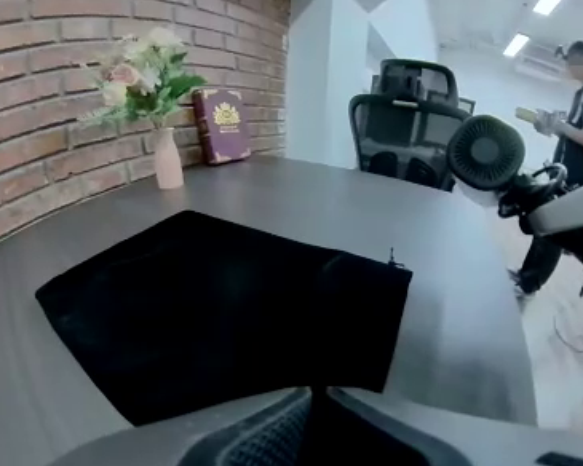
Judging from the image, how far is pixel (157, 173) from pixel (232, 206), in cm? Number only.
23.4
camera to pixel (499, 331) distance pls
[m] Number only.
0.173
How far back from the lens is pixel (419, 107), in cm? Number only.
76.7
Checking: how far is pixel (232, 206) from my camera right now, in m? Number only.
0.420
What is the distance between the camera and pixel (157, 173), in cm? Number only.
50.9
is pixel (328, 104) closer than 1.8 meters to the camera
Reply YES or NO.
YES
